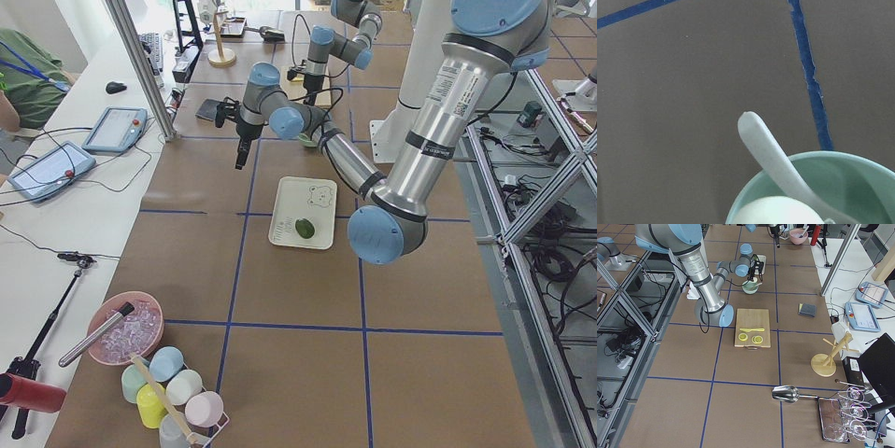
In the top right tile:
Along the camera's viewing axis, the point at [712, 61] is 29.9 centimetres out.
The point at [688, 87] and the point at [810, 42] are 11.2 centimetres apart.
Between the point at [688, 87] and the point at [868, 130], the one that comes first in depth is the point at [868, 130].
